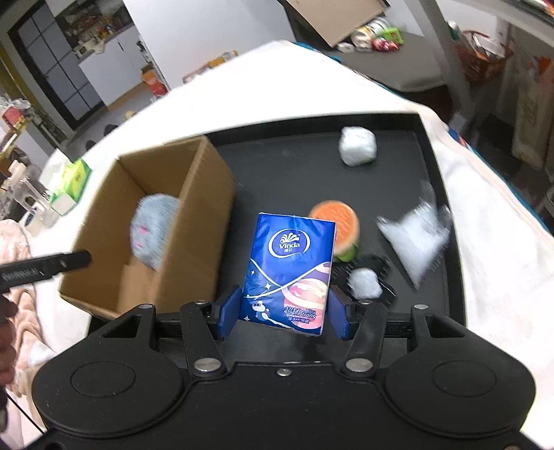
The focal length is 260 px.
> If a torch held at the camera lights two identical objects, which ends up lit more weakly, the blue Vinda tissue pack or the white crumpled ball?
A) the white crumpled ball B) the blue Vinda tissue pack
A)
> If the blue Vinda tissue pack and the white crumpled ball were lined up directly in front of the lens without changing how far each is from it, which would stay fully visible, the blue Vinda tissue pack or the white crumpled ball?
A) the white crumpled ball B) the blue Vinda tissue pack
B)
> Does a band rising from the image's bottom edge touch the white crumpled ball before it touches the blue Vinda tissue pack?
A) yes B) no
B)
